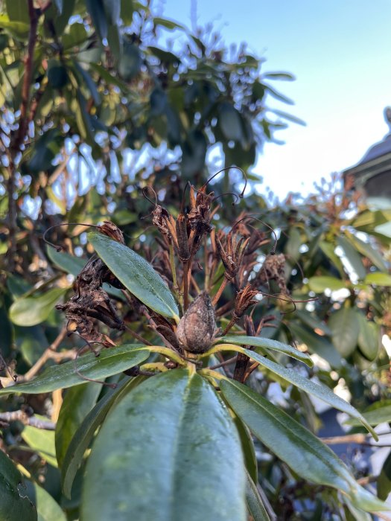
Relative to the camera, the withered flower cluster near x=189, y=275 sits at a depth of 29.0 centimeters.
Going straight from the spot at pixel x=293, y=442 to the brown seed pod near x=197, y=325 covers 5.2 centimeters.
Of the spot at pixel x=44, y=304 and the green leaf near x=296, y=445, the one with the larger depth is the spot at pixel x=44, y=304.
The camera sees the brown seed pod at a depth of 25.9 centimeters.
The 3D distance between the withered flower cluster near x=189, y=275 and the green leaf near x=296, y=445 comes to 8.2 centimeters.
